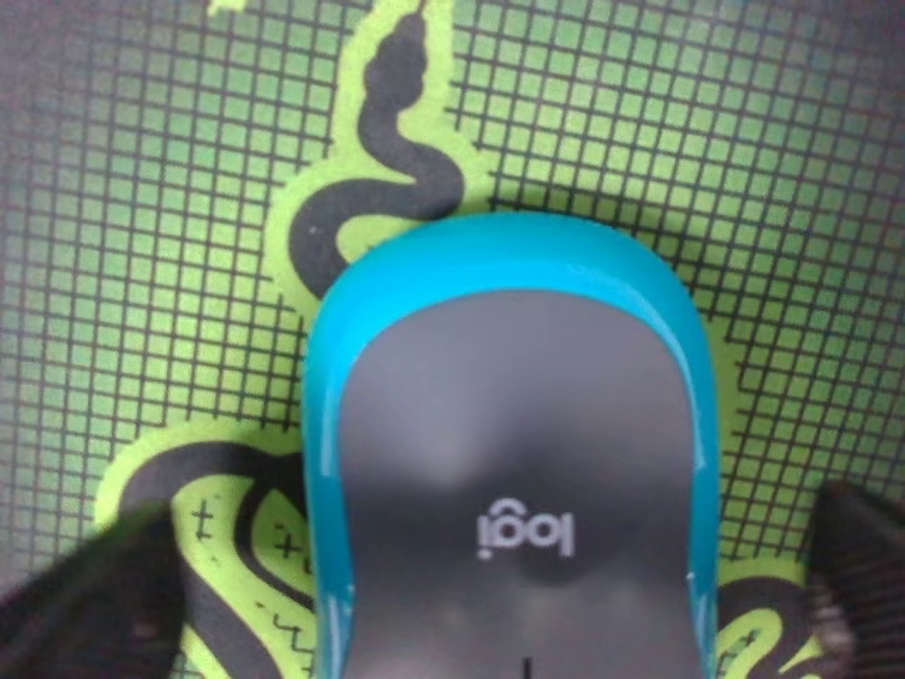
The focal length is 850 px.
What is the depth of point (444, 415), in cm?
9.9
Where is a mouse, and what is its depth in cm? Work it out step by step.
Position in the image: (509, 467)
Edge pixels: (304, 445), (717, 445)
Size in the image = 717 - 304 = 413 px
Actual size ≈ 5.1 cm
Depth = focal length * actual size / size in the image = 850 * 5.1 / 413 = 10.5 cm
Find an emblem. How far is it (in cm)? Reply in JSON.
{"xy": [396, 156], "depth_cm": 12.2}
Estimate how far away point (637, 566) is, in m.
0.102
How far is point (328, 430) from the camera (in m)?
0.103
